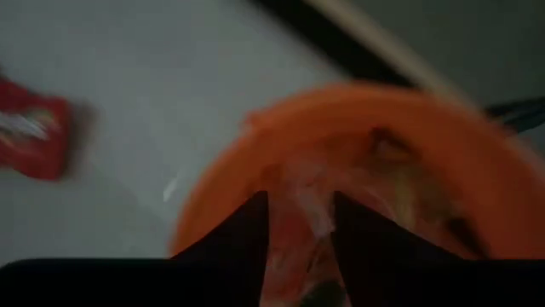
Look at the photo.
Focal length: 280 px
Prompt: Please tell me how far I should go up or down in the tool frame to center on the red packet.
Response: 15mm up

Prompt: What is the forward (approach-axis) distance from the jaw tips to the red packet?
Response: 91mm

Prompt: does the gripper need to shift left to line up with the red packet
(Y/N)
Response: Y

